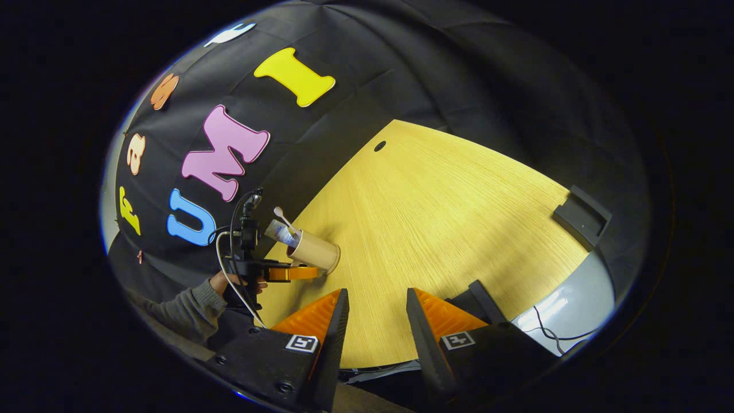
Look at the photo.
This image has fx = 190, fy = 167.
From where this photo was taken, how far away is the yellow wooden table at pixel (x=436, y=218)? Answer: 25.5 cm
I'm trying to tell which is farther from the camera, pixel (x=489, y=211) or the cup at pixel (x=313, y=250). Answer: The cup at pixel (x=313, y=250)
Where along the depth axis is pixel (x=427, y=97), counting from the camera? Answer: 54.9 cm
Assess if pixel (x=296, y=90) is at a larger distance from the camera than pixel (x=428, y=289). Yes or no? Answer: Yes
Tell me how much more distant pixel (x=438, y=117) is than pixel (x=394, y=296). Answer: 36.6 cm
